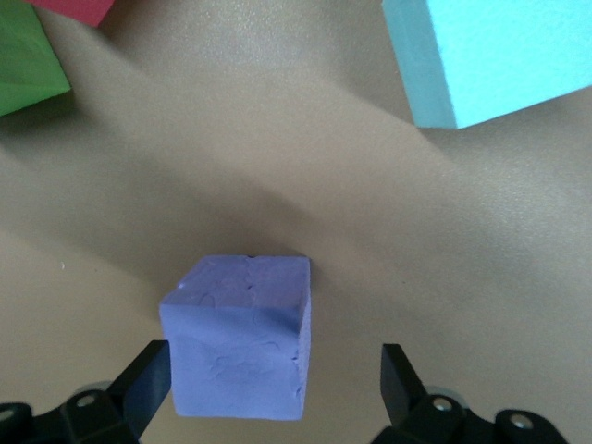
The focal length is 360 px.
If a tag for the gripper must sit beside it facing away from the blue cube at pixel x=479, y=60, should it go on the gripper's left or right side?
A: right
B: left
B
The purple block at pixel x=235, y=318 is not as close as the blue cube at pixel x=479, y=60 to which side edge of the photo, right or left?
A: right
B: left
A
